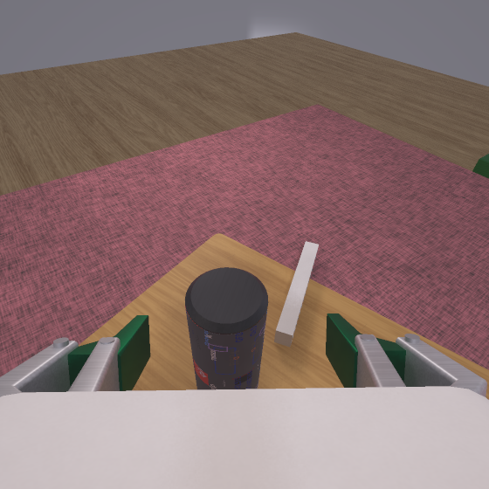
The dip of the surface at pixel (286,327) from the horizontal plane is 1 deg.
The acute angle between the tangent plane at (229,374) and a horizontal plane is 90 deg.
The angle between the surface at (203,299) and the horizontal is 0 deg.
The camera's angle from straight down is 47 deg.
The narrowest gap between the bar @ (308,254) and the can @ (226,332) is 0.04m.
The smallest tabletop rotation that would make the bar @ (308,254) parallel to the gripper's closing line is 69 deg.
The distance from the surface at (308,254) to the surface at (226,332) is 0.23m.
